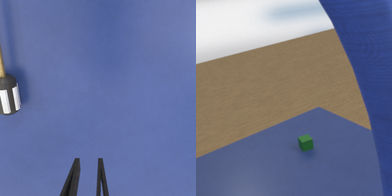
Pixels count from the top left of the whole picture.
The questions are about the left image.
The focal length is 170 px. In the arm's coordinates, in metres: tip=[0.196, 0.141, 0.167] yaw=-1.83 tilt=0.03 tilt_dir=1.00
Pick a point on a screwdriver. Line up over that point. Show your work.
Screwdriver: at (2, 81)
Going straight down, the gripper lands at: (98, 98)
Offset right in the image ≈ -0.088 m
Offset up in the image ≈ 0.027 m
Image right, in the arm's axes = (cos(yaw), sin(yaw)) = (cos(-1.83), sin(-1.83)) = (-0.256, -0.967)
Image up, in the arm's axes = (-sin(yaw), cos(yaw)) = (0.967, -0.256)
Move = offset right × image right + offset up × image up = -0.088 × (-0.256, -0.967) + 0.027 × (0.967, -0.256) = (0.049, 0.078) m
Target = tip + move = (0.196, 0.141) + (0.049, 0.078) = (0.245, 0.219) m
Distance to move = √(0.049² + 0.078²) = 0.092 m
Lined up to begin with (within 0.02 m)? 0.092 ≥ 0.02, so no
